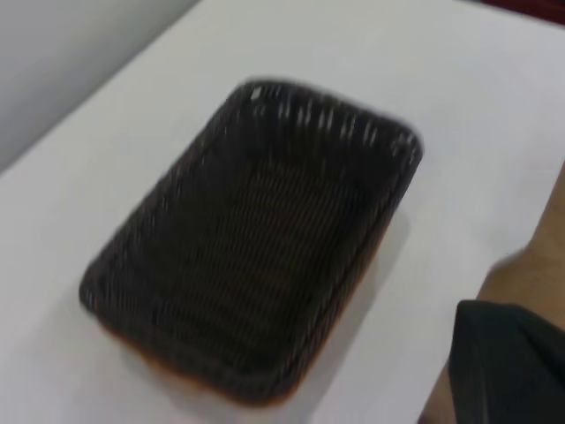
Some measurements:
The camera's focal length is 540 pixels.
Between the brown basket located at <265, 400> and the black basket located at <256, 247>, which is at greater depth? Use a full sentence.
Measured from the camera, the farther of the brown basket located at <265, 400> and the black basket located at <256, 247> is the black basket.
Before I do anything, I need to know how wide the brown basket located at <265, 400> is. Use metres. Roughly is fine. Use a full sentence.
The breadth of the brown basket located at <265, 400> is about 0.22 m.
